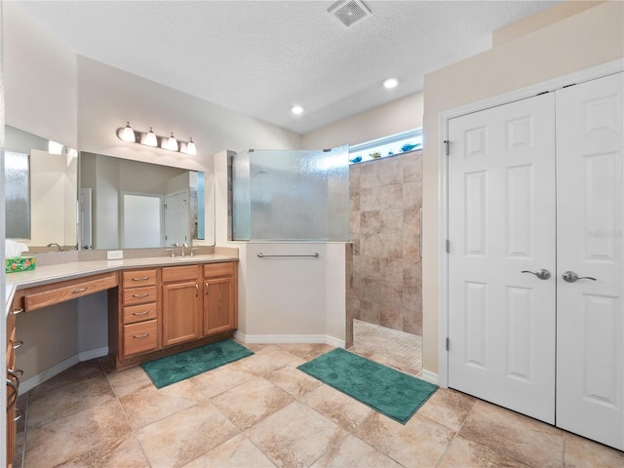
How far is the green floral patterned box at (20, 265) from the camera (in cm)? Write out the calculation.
Edges: (5, 265), (36, 262)
True size ≈ 22.4 cm
Apparent size = √((36 − 5)² + (265 − 262)²) = 31 px
Focal length ≈ 280 px
Depth = focal length × true size / apparent size = 280 × 22.4 / 31 = 202.3 cm
